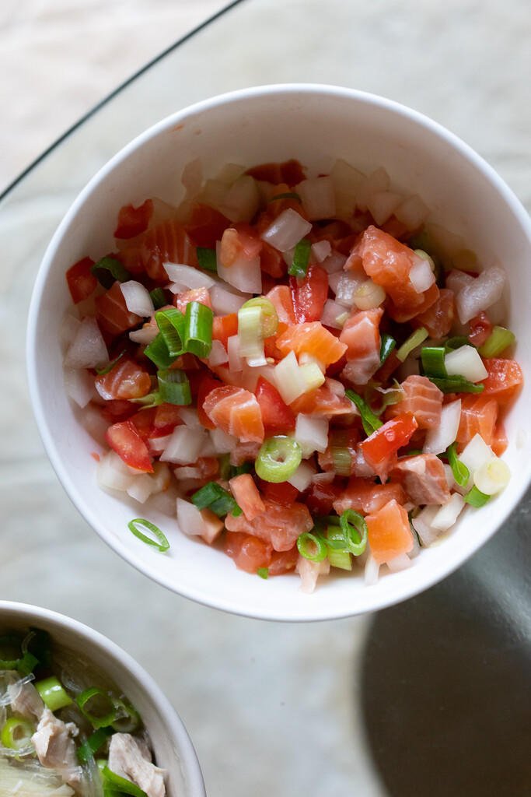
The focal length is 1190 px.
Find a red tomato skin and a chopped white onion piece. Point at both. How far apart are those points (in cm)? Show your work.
Red tomato skin: pixel (274, 409), depth ≈ 33.5 cm
Chopped white onion piece: pixel (480, 293), depth ≈ 33.9 cm
Gap in the image plane ≈ 6.7 cm
Depth gap = 33.9 - 33.5 = 0.4 cm
Distance = sqrt(gap in the image plane^2 + depth gap^2) = sqrt(6.7^2 + 0.4^2) = 6.7 cm
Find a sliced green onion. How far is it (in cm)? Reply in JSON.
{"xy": [456, 385], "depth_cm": 33.9}
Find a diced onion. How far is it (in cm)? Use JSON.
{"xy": [444, 429], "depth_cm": 33.9}
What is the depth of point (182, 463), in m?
0.35
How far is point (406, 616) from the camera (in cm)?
38.4
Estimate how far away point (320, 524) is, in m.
0.35
